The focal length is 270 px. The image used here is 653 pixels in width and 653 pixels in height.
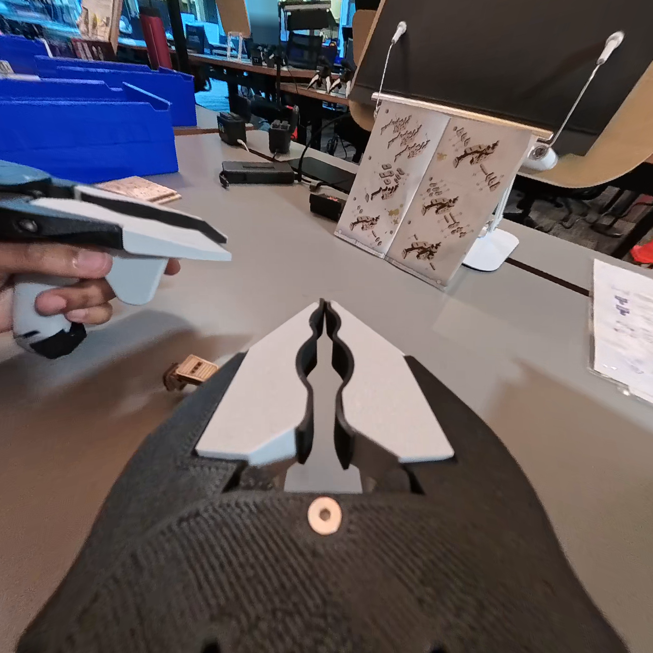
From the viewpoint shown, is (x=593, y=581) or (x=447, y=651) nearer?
(x=447, y=651)

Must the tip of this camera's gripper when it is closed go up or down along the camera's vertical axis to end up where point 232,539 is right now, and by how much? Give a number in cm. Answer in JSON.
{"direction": "down", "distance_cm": 5.1}

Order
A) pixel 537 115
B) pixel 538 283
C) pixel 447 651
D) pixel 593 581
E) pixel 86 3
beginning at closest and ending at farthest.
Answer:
pixel 447 651
pixel 593 581
pixel 537 115
pixel 538 283
pixel 86 3

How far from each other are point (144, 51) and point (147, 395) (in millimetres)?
4627

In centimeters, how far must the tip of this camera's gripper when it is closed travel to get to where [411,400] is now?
8.6

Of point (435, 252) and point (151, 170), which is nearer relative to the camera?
point (435, 252)

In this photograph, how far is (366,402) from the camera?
0.077m

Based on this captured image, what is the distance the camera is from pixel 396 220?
0.349 metres

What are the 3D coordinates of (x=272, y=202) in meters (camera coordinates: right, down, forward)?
(-0.091, -0.210, 0.464)

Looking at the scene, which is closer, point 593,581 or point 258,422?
point 258,422

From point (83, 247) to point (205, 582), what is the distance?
0.621ft

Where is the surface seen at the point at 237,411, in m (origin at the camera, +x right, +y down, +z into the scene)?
(-0.024, 0.023, 0.074)

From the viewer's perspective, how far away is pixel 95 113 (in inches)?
15.26

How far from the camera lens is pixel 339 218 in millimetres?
392

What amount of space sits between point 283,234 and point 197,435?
35.8 cm

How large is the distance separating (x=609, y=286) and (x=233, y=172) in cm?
60.9

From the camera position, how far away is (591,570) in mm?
151

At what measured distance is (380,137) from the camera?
1.115 ft

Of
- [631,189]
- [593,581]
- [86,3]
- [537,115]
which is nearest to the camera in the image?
[593,581]

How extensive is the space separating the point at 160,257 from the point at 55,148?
401mm

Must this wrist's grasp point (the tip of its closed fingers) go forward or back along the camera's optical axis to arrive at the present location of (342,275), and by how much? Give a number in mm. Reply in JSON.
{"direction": "forward", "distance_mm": 179}

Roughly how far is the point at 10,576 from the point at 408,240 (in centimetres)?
39.9

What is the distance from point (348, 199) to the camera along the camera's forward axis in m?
0.379

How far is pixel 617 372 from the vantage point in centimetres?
26.0

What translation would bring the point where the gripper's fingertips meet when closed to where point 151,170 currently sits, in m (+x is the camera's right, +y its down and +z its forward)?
(-0.307, -0.260, 0.329)

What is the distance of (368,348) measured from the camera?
9.7 centimetres

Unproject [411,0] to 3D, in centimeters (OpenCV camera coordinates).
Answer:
(9.9, -37.8, 31.8)
